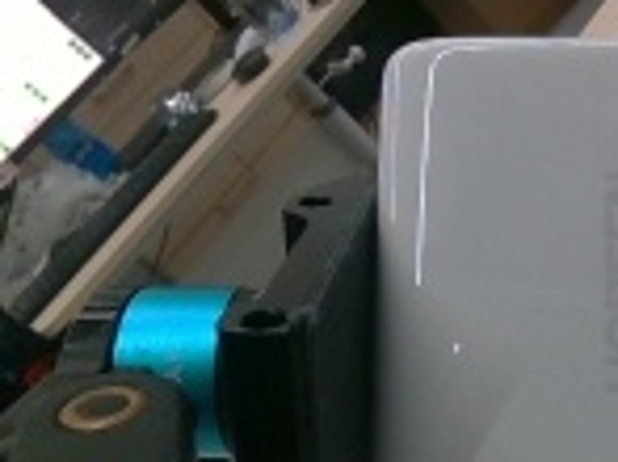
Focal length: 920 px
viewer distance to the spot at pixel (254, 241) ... 2.0 m
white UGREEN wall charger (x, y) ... (611, 300)
